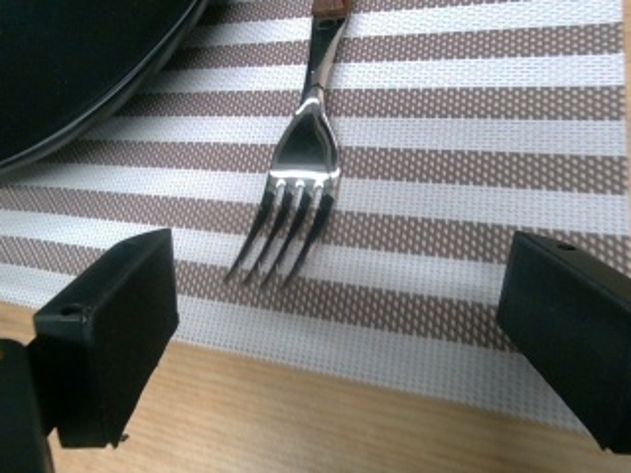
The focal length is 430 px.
Find a plate and give the pixel.
Answer: (4, 67)
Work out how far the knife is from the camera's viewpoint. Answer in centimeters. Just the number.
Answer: not in this picture
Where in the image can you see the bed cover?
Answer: can't see any bed cover
At which pixel can you see a fork, and how far away, in centimeters?
Answer: (300, 164), 14.3 cm
Locate the placemat and estimate the distance from the camera (centimeters).
Answer: (488, 148), 13.0 cm
